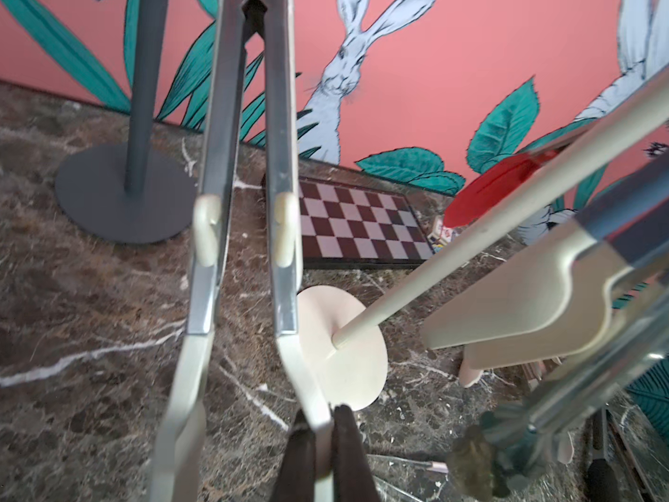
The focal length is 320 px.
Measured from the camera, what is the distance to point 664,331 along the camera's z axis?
0.477 feet

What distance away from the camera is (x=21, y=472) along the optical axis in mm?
198

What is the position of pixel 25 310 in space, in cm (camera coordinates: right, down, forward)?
(-24.8, 4.4, 24.1)

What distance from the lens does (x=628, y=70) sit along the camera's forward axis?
68.4cm

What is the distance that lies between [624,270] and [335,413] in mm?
164

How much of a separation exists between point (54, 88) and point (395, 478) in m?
0.59

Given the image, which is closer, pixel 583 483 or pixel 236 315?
pixel 236 315

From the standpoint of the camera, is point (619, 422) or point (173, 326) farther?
point (619, 422)

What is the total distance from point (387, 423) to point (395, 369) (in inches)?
2.52

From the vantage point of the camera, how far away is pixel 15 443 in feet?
0.66

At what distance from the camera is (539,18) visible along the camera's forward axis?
535mm

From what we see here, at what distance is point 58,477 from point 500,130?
0.85m

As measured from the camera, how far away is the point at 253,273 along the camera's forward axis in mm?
373

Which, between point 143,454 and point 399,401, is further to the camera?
point 399,401

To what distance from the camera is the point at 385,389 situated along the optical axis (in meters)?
0.38

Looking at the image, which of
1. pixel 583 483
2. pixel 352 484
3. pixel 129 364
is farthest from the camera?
pixel 583 483

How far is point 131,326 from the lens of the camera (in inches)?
10.81

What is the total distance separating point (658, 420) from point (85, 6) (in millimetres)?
1164

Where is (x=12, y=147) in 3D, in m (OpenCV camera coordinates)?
(-0.332, -0.100, 0.304)

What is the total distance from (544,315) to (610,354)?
1.37 inches

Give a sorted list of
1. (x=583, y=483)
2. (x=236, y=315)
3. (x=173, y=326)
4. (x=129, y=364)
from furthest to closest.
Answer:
(x=583, y=483) > (x=236, y=315) > (x=173, y=326) > (x=129, y=364)

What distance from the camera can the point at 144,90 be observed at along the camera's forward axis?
0.849 feet

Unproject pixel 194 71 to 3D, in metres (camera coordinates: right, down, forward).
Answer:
(-0.197, -0.236, 0.427)
